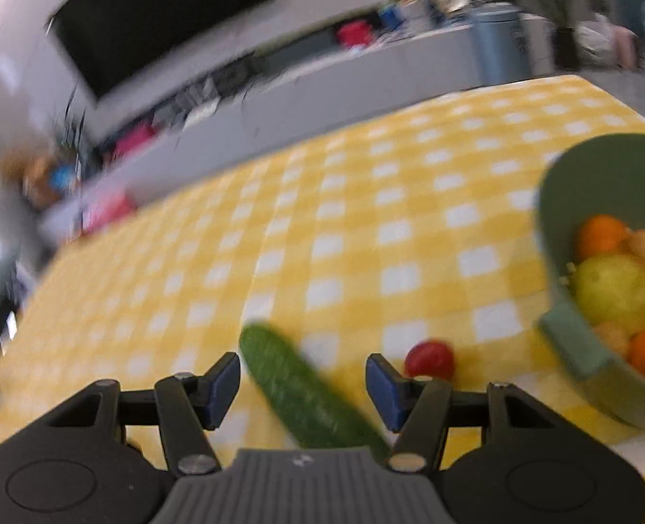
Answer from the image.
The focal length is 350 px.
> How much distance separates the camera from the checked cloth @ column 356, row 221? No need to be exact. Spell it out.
Thirteen inches.
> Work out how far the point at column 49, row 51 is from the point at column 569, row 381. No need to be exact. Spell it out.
One hundred one inches.
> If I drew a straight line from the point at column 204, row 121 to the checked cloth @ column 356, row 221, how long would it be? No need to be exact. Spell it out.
Sixty inches.
